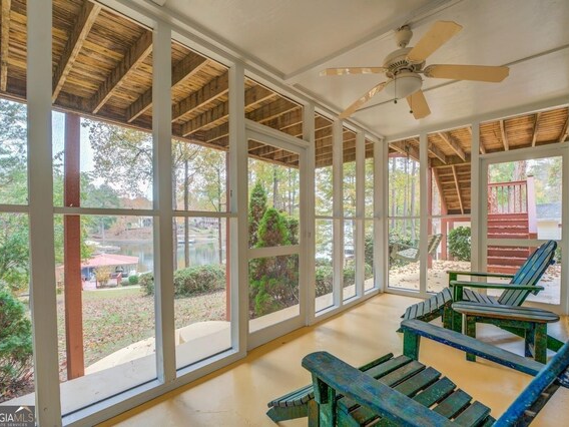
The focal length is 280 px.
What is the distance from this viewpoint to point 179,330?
2339 mm

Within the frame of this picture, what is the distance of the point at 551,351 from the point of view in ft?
8.36

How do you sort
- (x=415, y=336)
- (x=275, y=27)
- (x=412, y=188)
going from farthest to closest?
1. (x=412, y=188)
2. (x=275, y=27)
3. (x=415, y=336)

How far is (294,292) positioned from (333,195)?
4.53 ft

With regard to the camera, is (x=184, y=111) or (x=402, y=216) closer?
(x=184, y=111)

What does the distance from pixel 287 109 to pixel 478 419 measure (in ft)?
10.1

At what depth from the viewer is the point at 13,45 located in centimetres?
163

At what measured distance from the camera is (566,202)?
3514 millimetres

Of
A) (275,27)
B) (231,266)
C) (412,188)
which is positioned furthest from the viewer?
(412,188)

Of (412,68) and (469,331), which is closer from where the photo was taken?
(412,68)

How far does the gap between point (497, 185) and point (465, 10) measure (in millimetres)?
2911

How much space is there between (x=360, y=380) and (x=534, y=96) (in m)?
4.20

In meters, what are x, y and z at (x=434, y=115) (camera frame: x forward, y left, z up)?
(4.01, -2.17, 1.41)

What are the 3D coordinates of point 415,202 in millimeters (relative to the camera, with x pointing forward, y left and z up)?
(4694, -2213, 176)

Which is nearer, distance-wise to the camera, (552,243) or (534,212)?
(552,243)

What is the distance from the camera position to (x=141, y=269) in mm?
2100

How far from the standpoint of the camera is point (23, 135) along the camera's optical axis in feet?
5.31

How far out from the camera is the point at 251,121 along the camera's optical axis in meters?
2.80

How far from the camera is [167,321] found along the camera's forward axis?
2115mm

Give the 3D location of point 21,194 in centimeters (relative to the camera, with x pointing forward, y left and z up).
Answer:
(161, 147, 10)

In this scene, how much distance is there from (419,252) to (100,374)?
14.4ft

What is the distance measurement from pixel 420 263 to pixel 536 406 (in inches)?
162

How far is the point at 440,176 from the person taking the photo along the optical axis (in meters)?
4.56
